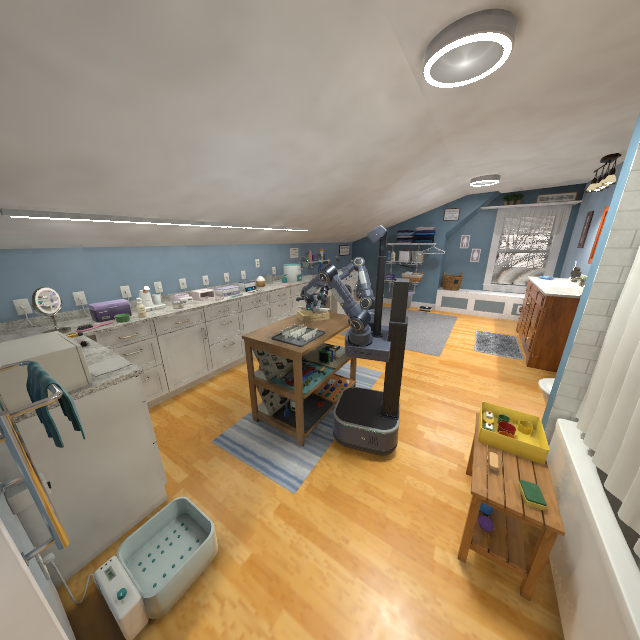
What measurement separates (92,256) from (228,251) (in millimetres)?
1382

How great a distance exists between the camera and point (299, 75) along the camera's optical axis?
1.068 meters

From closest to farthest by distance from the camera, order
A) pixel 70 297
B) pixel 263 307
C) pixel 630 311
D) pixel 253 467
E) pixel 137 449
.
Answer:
pixel 630 311 → pixel 137 449 → pixel 253 467 → pixel 70 297 → pixel 263 307

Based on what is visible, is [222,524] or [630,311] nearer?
[630,311]

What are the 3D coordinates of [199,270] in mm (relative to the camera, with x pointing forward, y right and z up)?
(2930, -1427, 586)

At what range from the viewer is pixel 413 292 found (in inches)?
216.06

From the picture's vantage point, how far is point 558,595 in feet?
3.300

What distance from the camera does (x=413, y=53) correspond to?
1119 millimetres

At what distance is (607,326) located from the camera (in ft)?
3.762

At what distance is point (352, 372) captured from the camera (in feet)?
8.260

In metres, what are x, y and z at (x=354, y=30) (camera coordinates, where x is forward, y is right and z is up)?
(0.947, 0.132, 1.108)

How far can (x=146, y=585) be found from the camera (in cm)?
108.3

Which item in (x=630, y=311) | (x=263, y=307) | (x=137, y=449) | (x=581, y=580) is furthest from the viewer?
(x=263, y=307)

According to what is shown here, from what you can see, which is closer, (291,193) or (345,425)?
(345,425)

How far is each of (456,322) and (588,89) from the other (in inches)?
141.16

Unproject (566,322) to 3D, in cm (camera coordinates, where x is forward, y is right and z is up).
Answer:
(268.6, 267.6, -2.7)

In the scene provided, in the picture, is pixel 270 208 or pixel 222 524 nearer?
pixel 222 524

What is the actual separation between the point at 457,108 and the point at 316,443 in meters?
2.492

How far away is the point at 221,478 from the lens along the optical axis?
1608mm

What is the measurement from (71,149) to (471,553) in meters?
2.645

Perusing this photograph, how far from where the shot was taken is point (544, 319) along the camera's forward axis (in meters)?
2.780

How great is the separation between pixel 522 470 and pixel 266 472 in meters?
1.419

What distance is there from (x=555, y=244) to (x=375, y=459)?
515.9 cm
